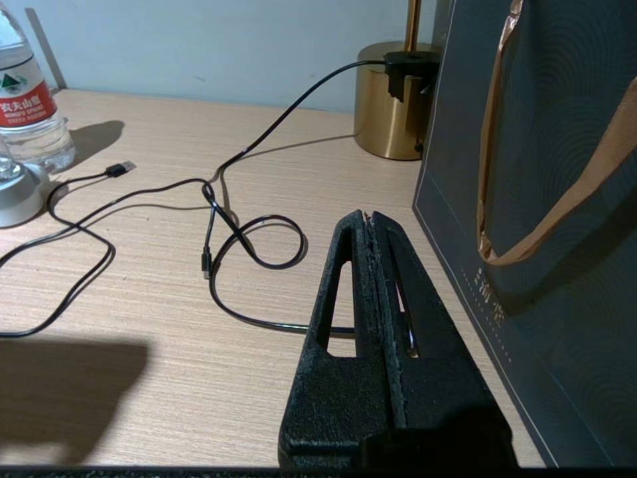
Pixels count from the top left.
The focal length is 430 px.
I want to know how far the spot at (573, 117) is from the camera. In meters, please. 0.207 meters
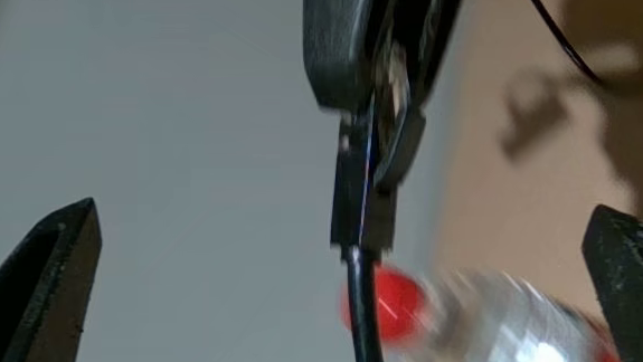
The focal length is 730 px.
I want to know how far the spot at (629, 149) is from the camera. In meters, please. 0.513 meters
